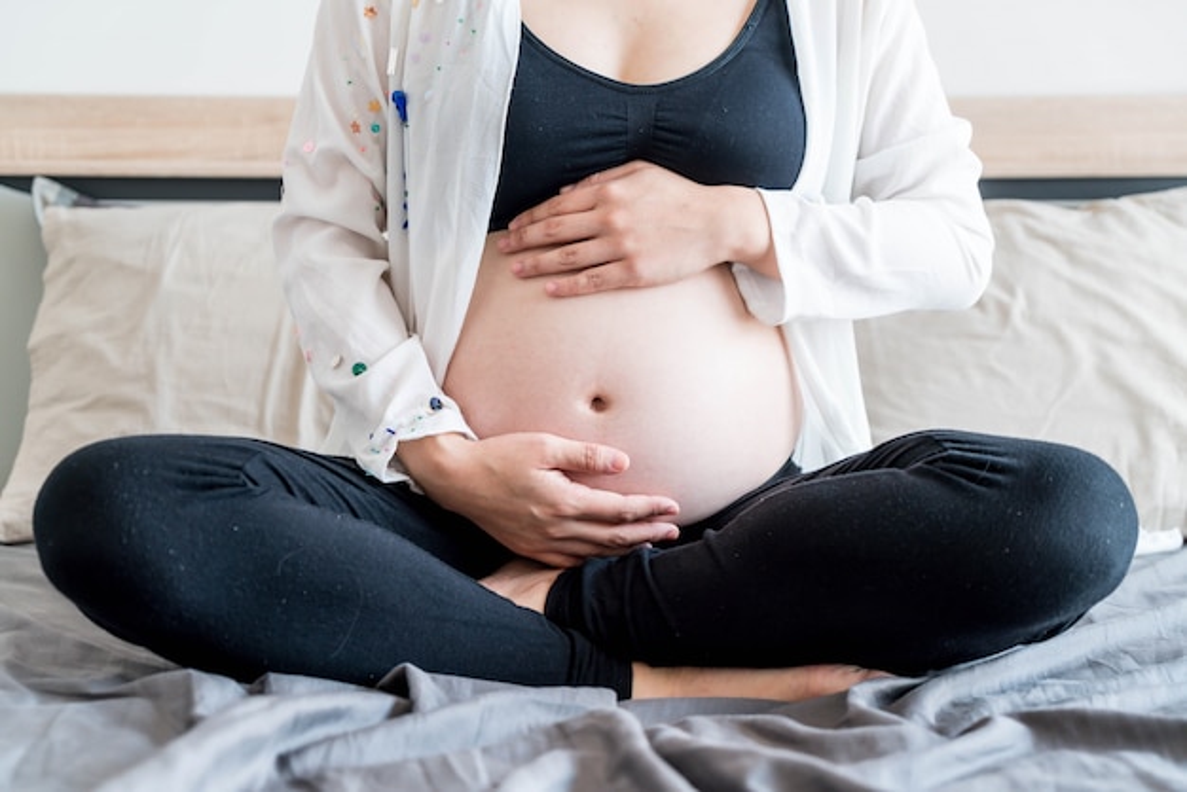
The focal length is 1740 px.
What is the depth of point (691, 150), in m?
1.342
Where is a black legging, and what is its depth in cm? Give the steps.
Location: (687, 599)
Endpoints: (42, 561), (1127, 561)
Apparent span = 1127 - 42 = 1085 px
True span: about 74.0 cm
Depth = focal length * true span / apparent span = 1740 * 74.0 / 1085 = 118.7 cm
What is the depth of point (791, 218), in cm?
134.6
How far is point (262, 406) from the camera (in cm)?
173.3
